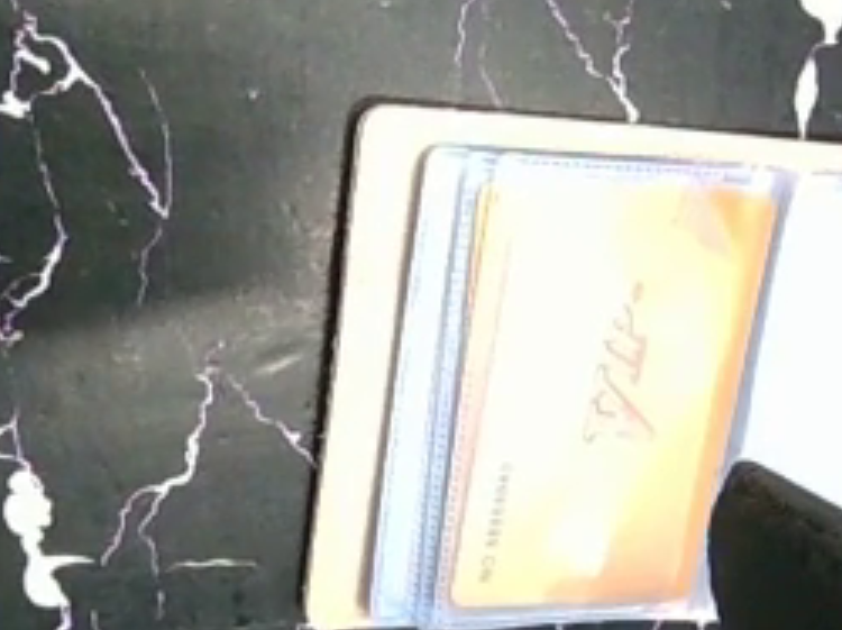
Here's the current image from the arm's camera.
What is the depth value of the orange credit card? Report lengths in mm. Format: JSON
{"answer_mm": 250}
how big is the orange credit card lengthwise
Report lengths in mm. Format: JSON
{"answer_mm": 86}
